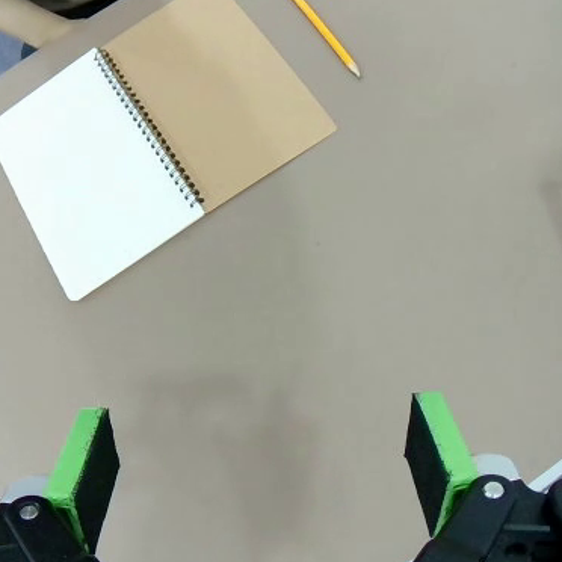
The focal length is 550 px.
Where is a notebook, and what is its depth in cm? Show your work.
Location: (159, 129)
Endpoints: (24, 215), (274, 50)
Size in pixels = √((274 - 24)² + (215 - 50)²) = 300 px
Physical size ≈ 28.0 cm
Depth = focal length · physical size / size in pixels = 550 · 28.0 / 300 = 51.3 cm
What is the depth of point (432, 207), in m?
0.433
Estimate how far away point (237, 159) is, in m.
0.472
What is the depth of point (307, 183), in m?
0.456
